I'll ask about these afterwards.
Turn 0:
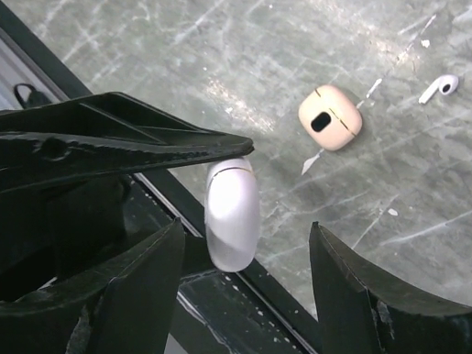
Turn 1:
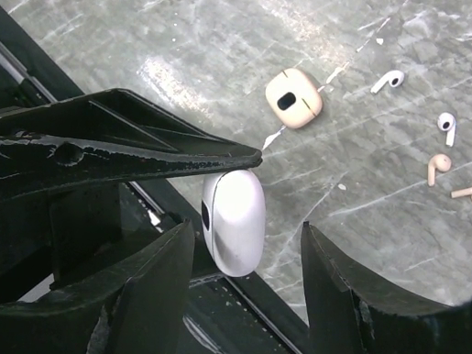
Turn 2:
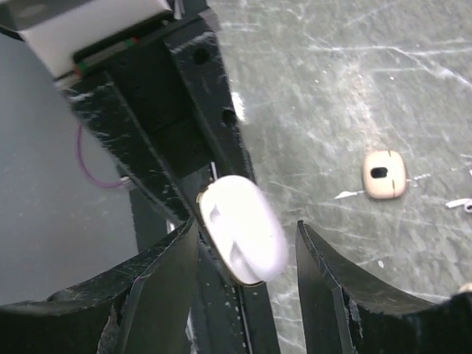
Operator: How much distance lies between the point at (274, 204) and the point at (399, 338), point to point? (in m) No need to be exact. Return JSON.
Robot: {"result_m": 0.40}
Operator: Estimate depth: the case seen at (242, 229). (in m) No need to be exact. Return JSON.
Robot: {"result_m": 0.17}
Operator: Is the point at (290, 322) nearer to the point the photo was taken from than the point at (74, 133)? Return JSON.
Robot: {"result": true}
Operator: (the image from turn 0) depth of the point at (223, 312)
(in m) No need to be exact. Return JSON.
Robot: {"result_m": 0.40}
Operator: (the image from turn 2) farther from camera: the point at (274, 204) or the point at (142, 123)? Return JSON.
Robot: {"result": "point at (274, 204)"}
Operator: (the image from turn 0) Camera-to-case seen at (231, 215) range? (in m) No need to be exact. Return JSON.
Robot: {"result_m": 0.16}
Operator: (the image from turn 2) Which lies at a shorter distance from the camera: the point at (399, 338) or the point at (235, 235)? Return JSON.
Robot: {"result": "point at (399, 338)"}
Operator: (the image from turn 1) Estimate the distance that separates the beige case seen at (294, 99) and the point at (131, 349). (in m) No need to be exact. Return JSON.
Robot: {"result_m": 0.29}
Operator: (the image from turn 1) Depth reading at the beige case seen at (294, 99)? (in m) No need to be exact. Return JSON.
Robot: {"result_m": 0.34}
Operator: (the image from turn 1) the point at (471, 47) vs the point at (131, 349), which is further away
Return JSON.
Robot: {"result": "point at (471, 47)"}
